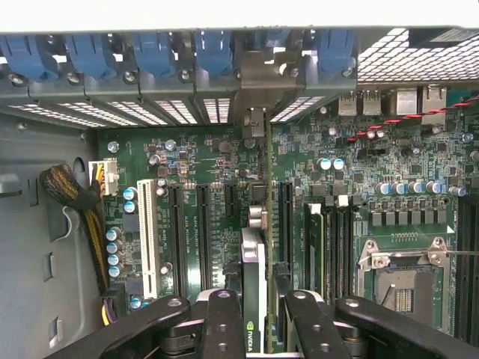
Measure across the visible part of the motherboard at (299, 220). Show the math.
Actual span: about 27.8 cm
Opposite edges: (104, 219), (460, 222)
Span in the image = sqrt((460 - 104)^2 + (222 - 219)^2) = 356 px
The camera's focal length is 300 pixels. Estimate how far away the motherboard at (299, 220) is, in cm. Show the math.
Distance from the camera = focal length * actual span / span in the image = 300 * 27.8 / 356 = 23.4 cm
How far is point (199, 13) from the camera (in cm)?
6.8
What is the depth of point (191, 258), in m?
0.225
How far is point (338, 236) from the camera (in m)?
0.227
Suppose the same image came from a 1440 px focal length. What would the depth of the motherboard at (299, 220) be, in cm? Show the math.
Distance from the camera = focal length * actual span / span in the image = 1440 * 27.8 / 356 = 112.4 cm
